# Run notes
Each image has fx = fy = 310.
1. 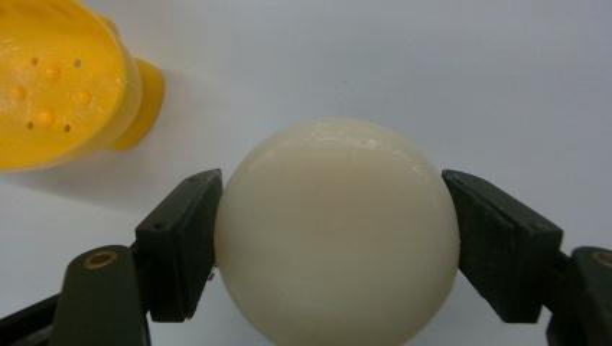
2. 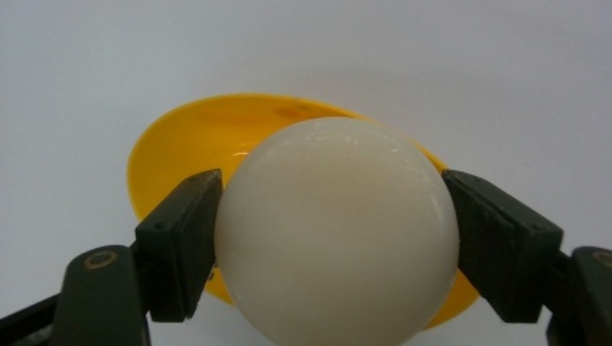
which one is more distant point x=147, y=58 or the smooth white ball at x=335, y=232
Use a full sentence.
Of point x=147, y=58 and the smooth white ball at x=335, y=232, the more distant from the viewpoint is point x=147, y=58.
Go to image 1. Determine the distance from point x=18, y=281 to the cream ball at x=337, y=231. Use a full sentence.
Between point x=18, y=281 and the cream ball at x=337, y=231, the distance is 19.8 cm.
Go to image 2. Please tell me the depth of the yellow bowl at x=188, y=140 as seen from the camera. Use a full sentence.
Measured from the camera, the yellow bowl at x=188, y=140 is 11.8 cm away.
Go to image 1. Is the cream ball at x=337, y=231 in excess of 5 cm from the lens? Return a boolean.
true
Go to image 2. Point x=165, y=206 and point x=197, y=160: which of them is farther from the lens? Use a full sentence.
Between point x=165, y=206 and point x=197, y=160, the one lying at greater depth is point x=197, y=160.
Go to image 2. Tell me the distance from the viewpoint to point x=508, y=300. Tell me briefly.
Along the camera's viewing axis, point x=508, y=300 is 6.9 cm out.
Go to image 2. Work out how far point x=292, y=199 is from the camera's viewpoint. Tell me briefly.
The distance from the camera to point x=292, y=199 is 8.2 cm.
